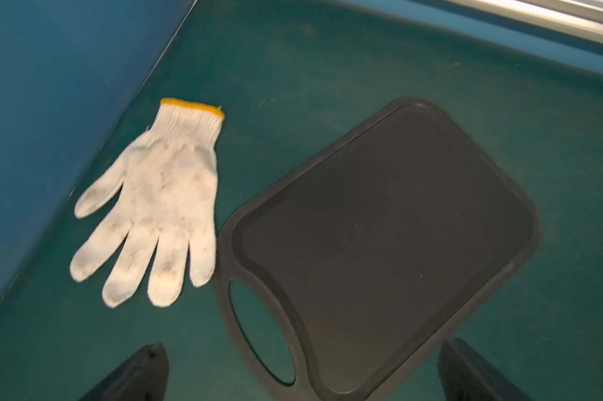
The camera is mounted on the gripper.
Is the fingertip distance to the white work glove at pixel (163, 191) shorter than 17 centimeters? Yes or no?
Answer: No
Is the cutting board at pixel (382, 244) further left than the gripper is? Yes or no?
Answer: No
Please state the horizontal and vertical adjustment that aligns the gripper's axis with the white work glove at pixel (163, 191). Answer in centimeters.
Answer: Left by 14.4 centimeters; down by 5.4 centimeters
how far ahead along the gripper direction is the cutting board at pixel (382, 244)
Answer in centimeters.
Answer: About 15.9 centimeters
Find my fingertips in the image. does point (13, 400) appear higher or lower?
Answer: Lower
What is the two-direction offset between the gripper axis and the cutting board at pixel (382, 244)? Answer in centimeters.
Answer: Right by 7.6 centimeters; down by 9.3 centimeters
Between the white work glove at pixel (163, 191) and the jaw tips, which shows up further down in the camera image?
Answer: The jaw tips
